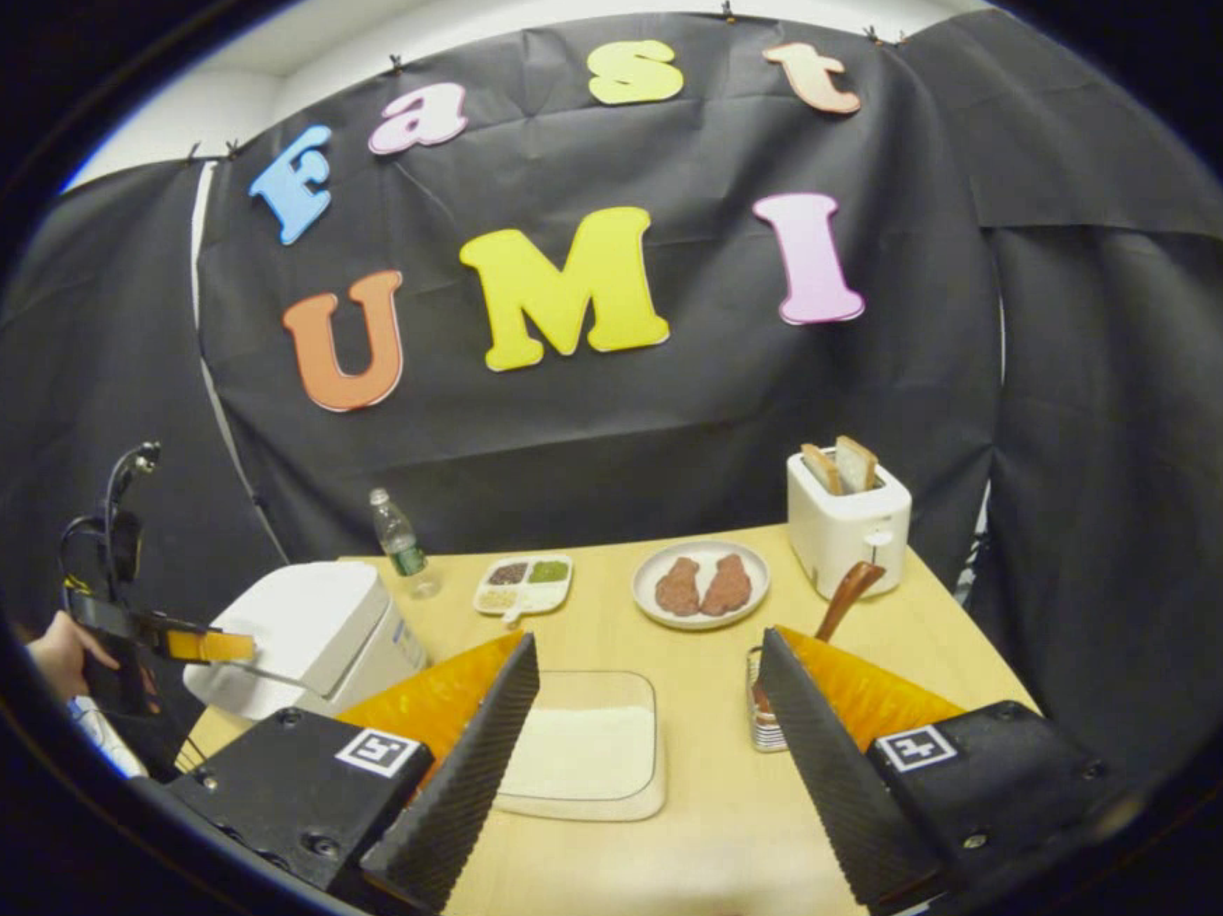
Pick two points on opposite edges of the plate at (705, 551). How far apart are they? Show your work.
Actual size ≈ 20.0 cm
Edge pixels: (632, 584), (768, 584)
Apparent size = 768 - 632 = 136 px
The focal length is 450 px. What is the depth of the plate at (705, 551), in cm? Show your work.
Distance = focal length × actual size / apparent size = 450 × 20.0 / 136 = 66.2 cm
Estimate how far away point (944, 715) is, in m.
0.073
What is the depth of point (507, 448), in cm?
86.7
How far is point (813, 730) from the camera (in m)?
0.087
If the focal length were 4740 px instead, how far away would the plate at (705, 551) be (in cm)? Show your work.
Distance = focal length × actual size / apparent size = 4740 × 20.0 / 136 = 697.1 cm
